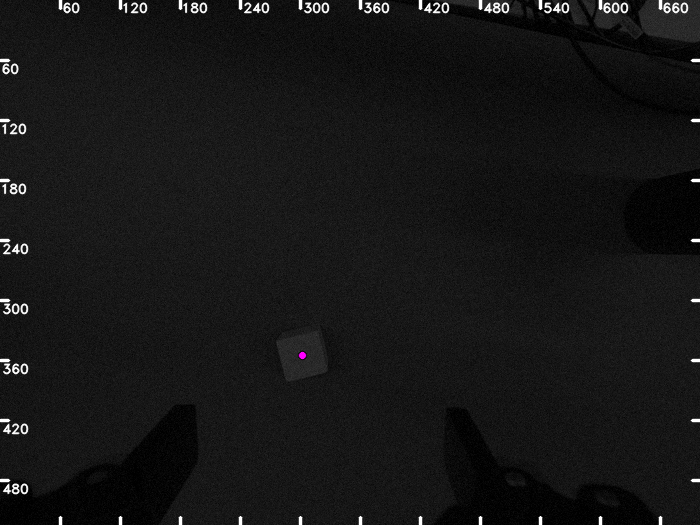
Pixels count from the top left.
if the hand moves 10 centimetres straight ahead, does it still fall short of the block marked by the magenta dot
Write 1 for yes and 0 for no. 1
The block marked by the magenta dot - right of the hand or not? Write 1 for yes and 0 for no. 0
